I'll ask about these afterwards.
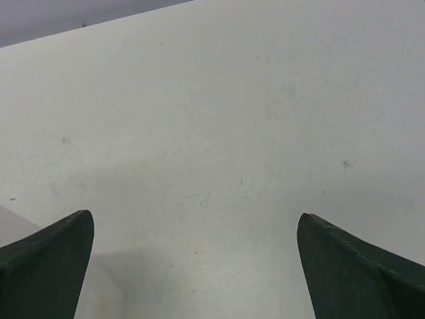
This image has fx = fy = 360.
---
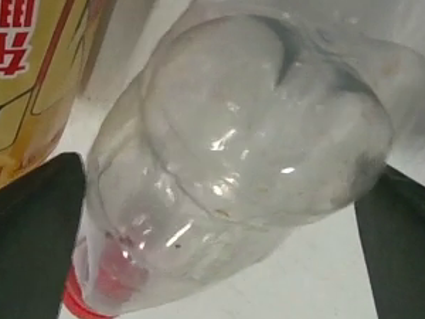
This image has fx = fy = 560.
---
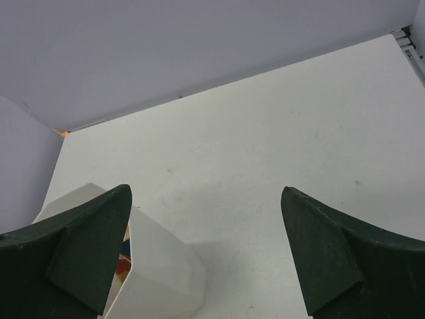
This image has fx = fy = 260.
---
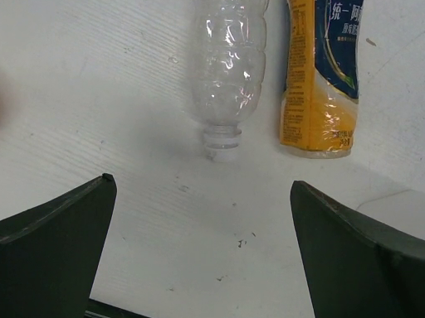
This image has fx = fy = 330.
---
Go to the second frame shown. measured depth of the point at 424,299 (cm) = 10.1
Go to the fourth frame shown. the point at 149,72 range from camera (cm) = 28.5
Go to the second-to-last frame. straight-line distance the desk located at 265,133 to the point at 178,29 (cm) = 34.5
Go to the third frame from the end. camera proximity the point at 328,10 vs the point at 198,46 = point at 198,46
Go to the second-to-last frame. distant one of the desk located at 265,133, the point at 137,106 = point at 137,106
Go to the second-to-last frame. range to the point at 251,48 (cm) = 71.4
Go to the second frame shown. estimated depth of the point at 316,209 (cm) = 12.4
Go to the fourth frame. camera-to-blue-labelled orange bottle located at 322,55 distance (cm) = 25.3
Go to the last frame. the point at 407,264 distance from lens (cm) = 6.1
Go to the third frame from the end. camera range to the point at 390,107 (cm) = 14.5
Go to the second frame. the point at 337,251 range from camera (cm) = 18.6
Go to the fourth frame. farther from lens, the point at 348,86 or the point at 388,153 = point at 388,153
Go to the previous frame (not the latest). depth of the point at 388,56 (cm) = 62.3
